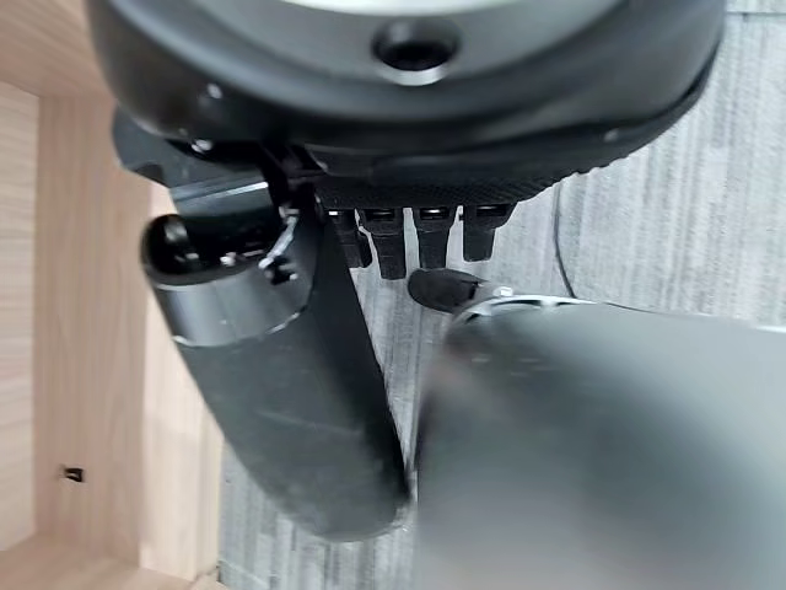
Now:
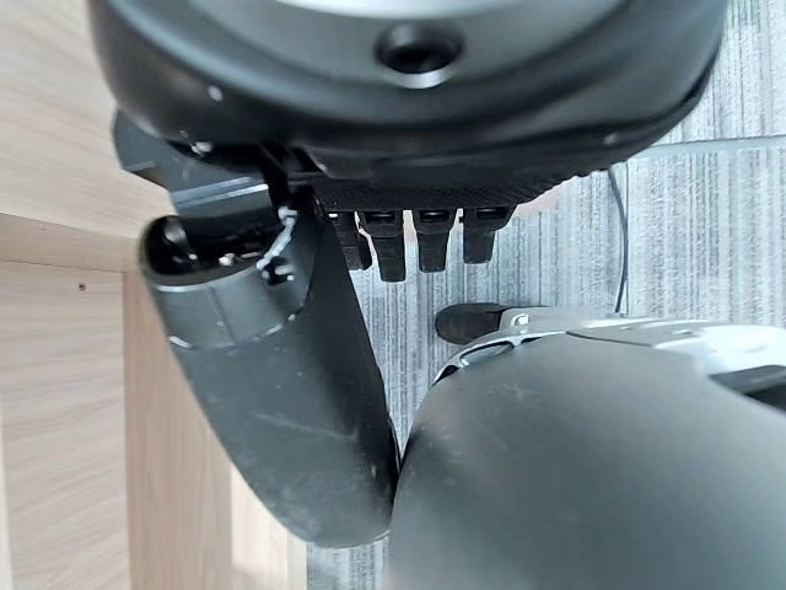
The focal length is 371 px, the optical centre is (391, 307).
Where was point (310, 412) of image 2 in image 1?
moved
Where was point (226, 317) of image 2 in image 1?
moved
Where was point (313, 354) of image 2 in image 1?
on the gripper
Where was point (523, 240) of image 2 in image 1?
hidden
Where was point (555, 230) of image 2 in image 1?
hidden
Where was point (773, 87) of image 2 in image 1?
out of view
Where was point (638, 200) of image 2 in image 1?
hidden
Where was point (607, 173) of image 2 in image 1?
hidden
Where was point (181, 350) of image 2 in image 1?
on the gripper
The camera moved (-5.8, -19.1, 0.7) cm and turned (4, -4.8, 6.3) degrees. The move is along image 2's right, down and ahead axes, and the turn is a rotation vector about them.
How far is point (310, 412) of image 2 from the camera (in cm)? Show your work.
Same point in image 1: it moved, so can't triangulate
Depth ≈ 7.3 cm
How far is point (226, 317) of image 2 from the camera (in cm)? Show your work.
Same point in image 1: it moved, so can't triangulate
Depth ≈ 5.9 cm
